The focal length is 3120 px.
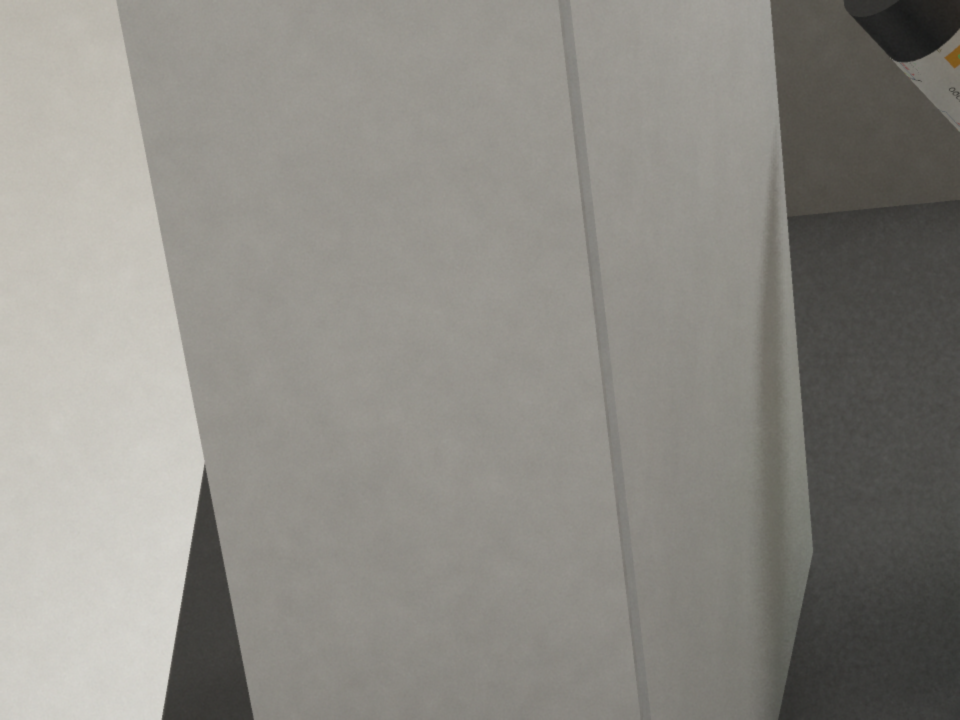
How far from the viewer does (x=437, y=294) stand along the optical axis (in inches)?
50.82

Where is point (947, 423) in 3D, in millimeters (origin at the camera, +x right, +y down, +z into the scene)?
(302, 41, 2018)

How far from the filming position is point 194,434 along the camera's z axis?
331.9 centimetres

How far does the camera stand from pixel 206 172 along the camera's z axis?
50.53 inches

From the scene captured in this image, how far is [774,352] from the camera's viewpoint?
5.739 feet

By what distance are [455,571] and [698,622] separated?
190mm

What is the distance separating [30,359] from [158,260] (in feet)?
0.80

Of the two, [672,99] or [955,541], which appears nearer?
[672,99]

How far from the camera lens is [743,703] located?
164.6 cm

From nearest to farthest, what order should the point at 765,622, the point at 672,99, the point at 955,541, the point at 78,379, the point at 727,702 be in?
the point at 672,99 < the point at 727,702 < the point at 765,622 < the point at 955,541 < the point at 78,379

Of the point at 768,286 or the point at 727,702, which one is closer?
the point at 727,702

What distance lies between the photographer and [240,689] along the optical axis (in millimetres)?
1856

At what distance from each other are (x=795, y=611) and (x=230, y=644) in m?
0.34

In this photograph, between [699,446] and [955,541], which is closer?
[699,446]

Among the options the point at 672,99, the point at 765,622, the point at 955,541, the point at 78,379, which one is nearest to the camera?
the point at 672,99

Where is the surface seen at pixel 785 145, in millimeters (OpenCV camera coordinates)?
(221, -155, 2259)

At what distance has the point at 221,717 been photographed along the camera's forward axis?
1834mm

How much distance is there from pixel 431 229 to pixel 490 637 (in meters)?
0.20

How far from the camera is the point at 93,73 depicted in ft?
13.66

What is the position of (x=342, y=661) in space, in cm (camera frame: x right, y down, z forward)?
(-6.2, 13.5, 140.1)

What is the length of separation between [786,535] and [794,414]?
7.6 cm

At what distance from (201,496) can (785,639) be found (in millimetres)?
444

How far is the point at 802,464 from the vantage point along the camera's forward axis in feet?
6.11
